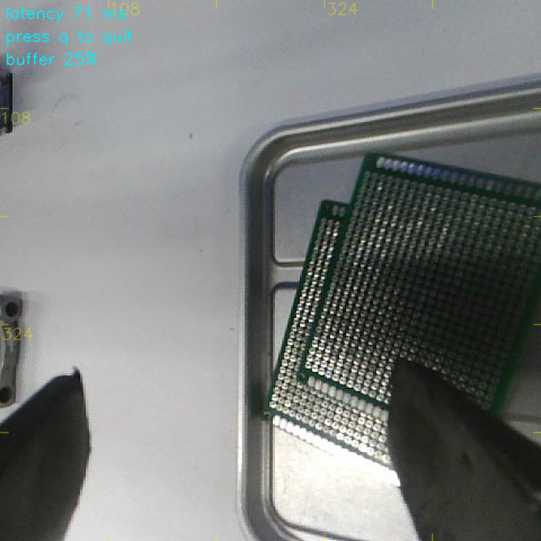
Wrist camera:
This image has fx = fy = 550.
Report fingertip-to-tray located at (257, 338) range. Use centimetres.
8.5cm
